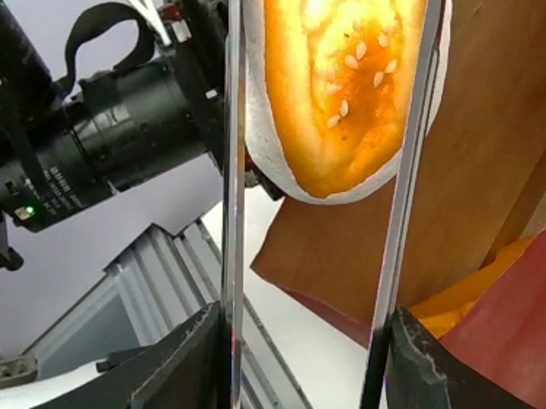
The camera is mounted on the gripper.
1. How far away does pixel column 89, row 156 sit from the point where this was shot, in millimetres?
300 millimetres
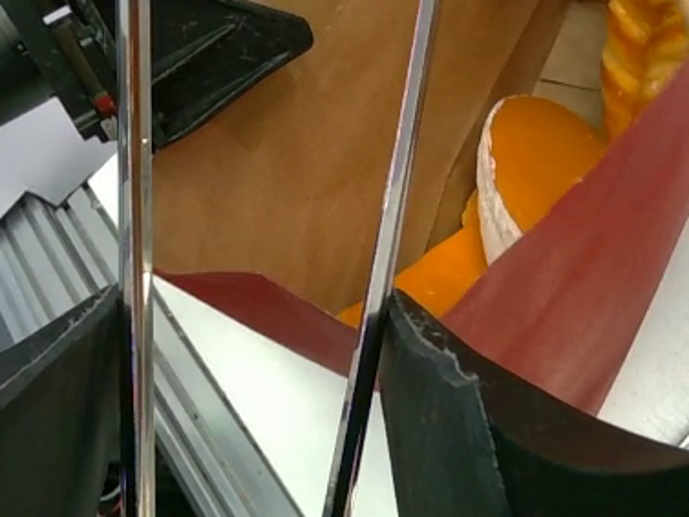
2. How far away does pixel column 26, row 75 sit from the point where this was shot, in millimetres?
256 millimetres
